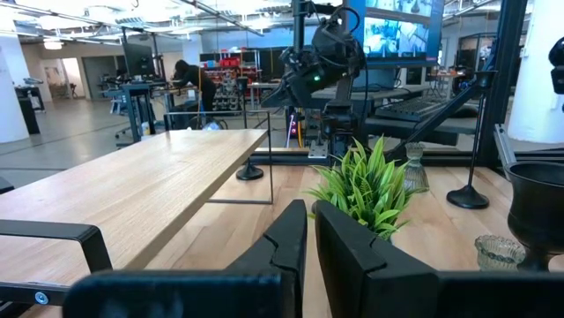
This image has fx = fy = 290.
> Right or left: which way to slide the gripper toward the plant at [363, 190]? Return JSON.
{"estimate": "right"}
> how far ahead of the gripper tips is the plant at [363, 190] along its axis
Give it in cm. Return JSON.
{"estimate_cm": 16.5}
